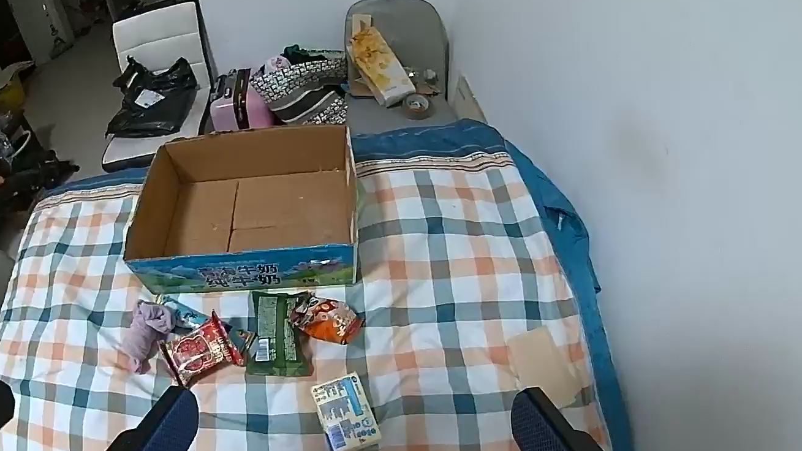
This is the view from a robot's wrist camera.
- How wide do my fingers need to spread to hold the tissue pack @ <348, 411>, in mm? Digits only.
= 66
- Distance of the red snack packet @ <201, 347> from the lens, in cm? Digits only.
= 46.8
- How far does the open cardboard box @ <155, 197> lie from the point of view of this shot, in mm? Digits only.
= 550
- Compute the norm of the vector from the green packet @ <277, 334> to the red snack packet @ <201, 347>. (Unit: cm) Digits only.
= 10.7
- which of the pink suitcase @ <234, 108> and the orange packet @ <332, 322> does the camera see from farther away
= pink suitcase
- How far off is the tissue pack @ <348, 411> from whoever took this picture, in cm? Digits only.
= 44.6
